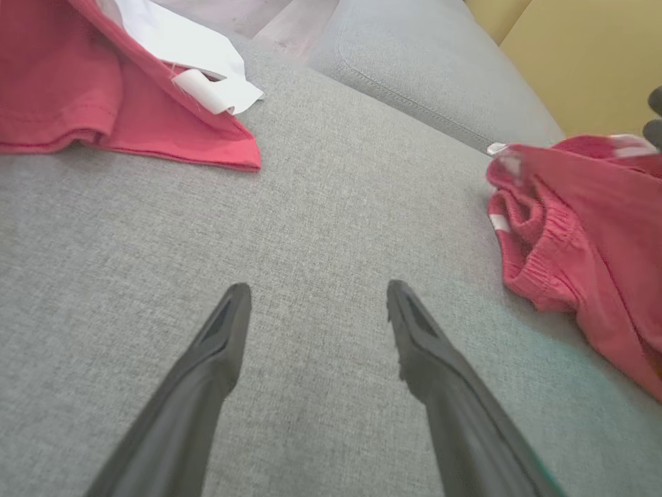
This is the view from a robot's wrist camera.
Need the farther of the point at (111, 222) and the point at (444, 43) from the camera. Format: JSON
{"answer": "point at (444, 43)"}
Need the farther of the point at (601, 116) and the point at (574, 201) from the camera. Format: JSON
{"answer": "point at (601, 116)"}
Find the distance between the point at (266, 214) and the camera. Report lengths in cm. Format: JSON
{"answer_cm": 18.6}
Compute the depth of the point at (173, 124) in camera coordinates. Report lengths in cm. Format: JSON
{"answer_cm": 19.1}
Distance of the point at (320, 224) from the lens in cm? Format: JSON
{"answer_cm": 19.7}
